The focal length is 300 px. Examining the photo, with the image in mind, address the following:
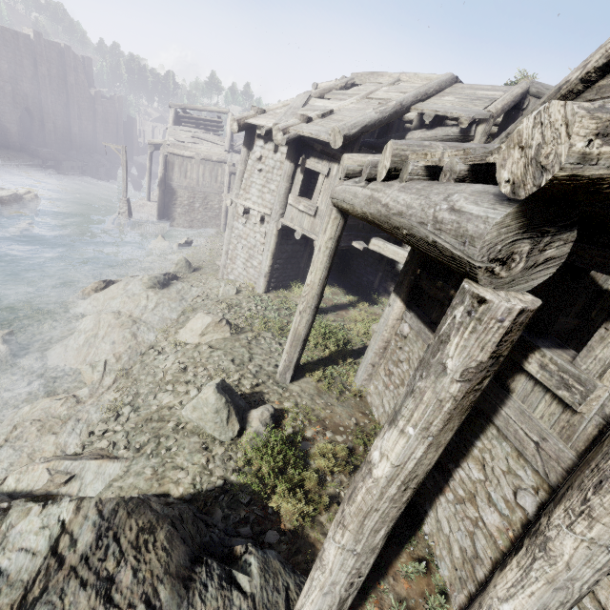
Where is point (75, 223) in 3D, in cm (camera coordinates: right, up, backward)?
(-1683, 598, -2239)

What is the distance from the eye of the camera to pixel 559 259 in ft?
5.74

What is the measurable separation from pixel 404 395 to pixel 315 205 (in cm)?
884

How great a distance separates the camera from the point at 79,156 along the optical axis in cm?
4372

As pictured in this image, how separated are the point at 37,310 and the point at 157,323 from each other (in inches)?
195

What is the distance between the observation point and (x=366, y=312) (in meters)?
12.8

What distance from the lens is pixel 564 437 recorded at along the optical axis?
313 centimetres

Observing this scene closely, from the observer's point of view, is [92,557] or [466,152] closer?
[466,152]

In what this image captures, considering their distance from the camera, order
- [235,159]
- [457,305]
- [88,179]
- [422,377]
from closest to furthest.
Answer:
[457,305] < [422,377] < [235,159] < [88,179]

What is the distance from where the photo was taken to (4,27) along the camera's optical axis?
3197cm

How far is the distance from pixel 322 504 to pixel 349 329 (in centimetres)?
660

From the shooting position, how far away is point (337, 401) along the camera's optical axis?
284 inches

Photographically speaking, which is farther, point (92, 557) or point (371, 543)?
point (92, 557)

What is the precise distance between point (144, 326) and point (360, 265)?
31.6ft

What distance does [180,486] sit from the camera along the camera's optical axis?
4.71 m

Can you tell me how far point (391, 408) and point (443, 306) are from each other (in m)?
2.51

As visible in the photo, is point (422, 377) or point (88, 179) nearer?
point (422, 377)

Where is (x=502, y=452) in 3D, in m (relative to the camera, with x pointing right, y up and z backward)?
(2.43, -1.81, -3.75)

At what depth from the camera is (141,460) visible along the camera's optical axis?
5246mm

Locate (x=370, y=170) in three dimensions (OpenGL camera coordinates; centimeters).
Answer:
(81, 168, -380)

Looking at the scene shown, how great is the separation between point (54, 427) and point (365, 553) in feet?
21.7

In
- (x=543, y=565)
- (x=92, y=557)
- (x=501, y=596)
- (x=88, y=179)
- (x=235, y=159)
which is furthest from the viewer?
(x=88, y=179)

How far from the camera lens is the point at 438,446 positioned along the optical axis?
6.59 ft
